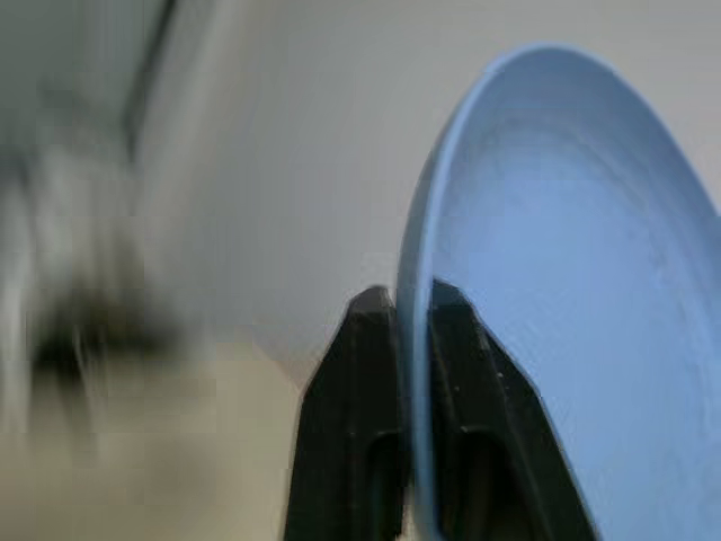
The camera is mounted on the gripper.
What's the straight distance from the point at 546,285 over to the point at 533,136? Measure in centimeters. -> 4.8 centimeters
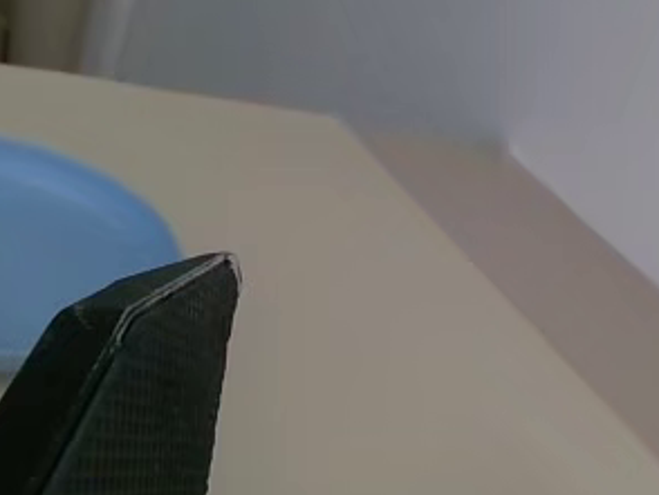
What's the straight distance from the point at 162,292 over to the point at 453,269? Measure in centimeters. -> 56.4 centimeters
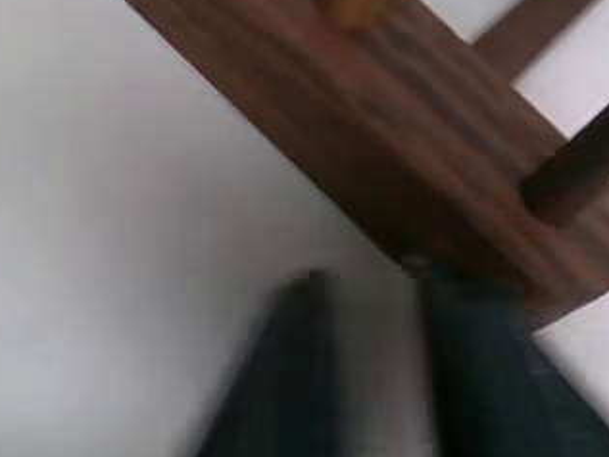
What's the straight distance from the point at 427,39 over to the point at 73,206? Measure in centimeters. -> 5.4 centimeters
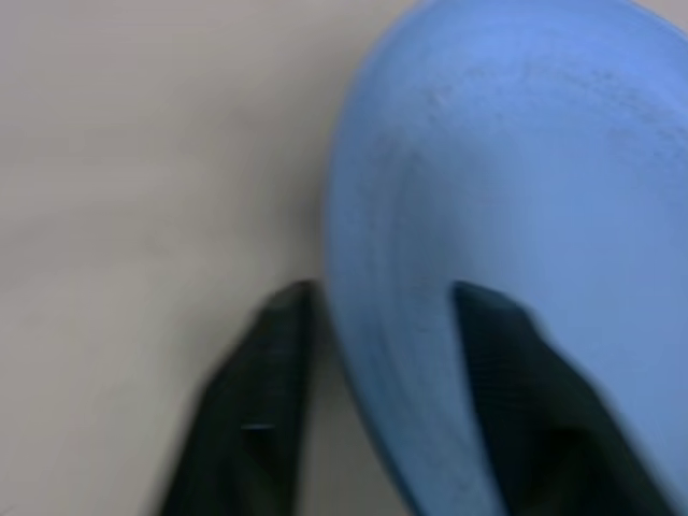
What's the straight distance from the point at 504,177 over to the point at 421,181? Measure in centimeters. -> 3.2 centimeters
